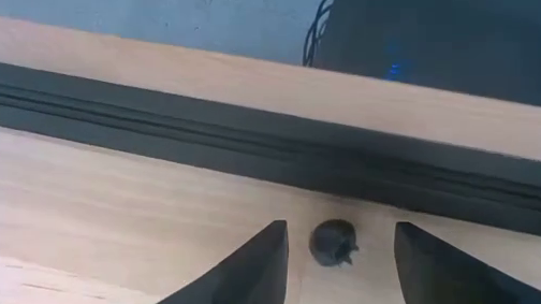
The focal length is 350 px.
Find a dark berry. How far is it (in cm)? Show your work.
Pixel: (334, 245)
Opposite edges: (309, 246), (355, 239)
Span in pixels = sqrt((355 - 309)^2 + (246 - 239)^2) = 47 px
Physical span ≈ 1.5 cm
Distance = focal length * physical span / span in pixels = 350 * 1.5 / 47 = 11.2 cm
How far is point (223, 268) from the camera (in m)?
0.07
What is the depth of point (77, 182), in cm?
13.1
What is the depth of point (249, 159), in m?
0.11
